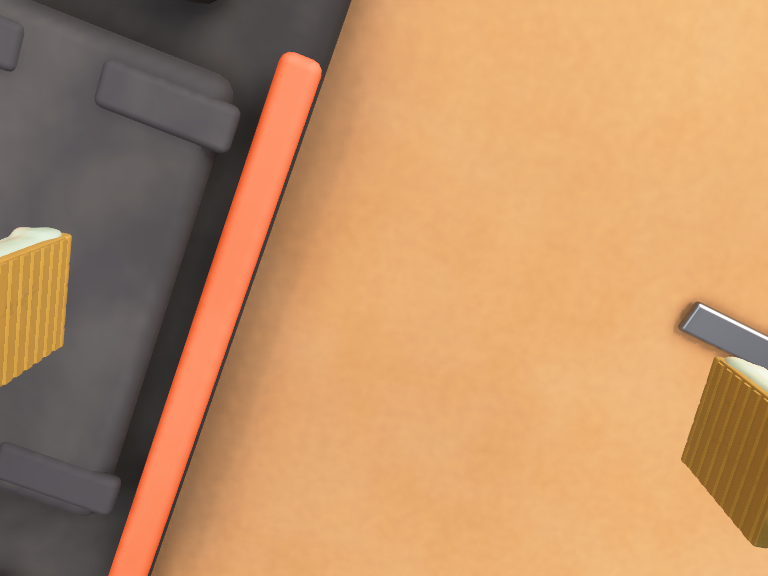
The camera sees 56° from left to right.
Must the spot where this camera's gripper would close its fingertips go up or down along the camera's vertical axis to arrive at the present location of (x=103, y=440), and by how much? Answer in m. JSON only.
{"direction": "down", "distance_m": 0.038}

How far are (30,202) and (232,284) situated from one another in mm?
71

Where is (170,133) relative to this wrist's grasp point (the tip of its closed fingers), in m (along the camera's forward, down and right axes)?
(0.029, -0.066, -0.068)

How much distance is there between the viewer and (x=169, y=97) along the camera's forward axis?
0.22m

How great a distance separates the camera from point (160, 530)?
0.27 metres

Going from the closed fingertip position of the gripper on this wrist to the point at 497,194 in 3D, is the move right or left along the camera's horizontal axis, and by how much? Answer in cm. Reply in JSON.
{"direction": "right", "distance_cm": 4.3}

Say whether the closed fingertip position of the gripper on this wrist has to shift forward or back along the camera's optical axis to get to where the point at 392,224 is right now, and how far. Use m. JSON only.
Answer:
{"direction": "forward", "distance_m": 0.084}

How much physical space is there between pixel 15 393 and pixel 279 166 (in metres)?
0.12

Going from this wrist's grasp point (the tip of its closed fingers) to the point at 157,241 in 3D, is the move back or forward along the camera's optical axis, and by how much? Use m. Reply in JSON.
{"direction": "forward", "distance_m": 0.038}

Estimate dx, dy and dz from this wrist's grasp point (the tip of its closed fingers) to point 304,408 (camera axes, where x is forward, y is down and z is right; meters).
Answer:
(0.104, 0.034, -0.034)

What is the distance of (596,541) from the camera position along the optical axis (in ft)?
1.04

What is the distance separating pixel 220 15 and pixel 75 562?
0.719ft

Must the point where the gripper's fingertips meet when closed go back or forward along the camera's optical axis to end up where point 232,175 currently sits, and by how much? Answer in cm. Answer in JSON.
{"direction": "forward", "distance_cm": 5.0}

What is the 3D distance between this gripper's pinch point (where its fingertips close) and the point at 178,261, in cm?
8.8

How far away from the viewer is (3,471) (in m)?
0.26

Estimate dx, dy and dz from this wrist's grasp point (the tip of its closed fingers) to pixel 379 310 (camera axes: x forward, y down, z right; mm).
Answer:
(92, -8, -2)

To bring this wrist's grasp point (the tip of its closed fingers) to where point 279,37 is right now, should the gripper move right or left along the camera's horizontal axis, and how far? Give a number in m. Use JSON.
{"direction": "left", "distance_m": 0.035}

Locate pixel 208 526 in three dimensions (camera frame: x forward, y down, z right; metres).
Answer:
(0.318, 0.106, -0.078)

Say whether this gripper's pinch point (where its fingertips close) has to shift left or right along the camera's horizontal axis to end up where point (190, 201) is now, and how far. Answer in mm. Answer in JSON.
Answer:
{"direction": "left", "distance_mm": 64}

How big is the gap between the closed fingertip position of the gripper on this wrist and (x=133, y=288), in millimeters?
96
